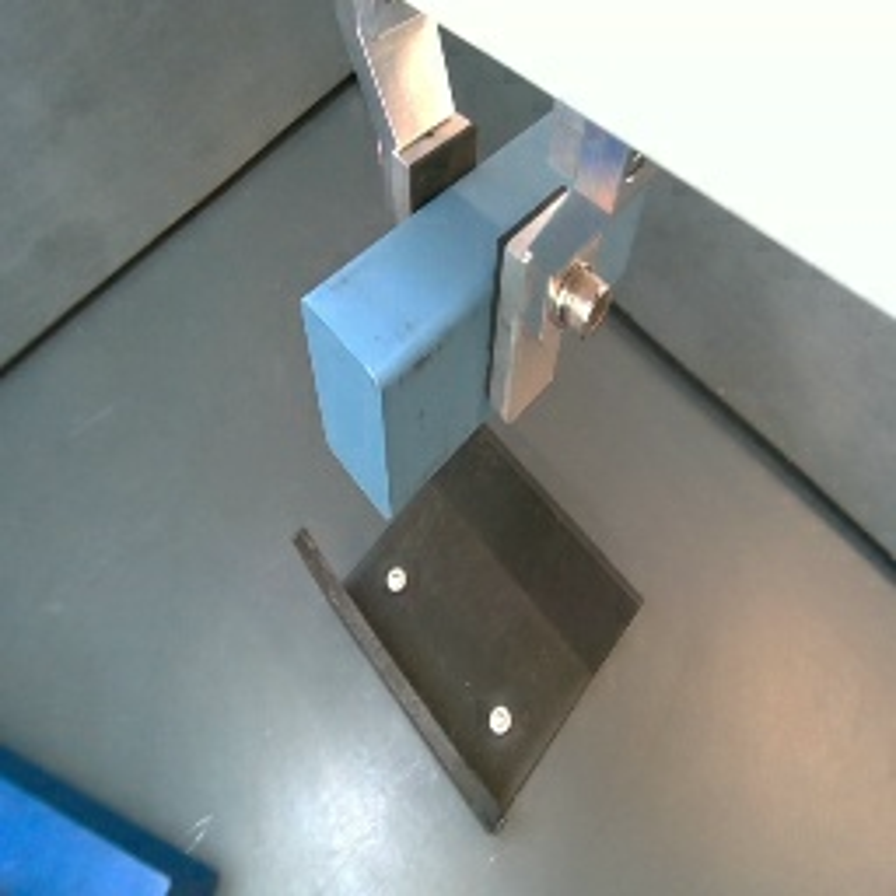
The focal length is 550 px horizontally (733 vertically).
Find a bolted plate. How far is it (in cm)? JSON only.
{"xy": [498, 603], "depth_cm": 28.9}
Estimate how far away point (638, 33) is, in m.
0.067
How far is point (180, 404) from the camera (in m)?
0.353
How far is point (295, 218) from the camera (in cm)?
40.5
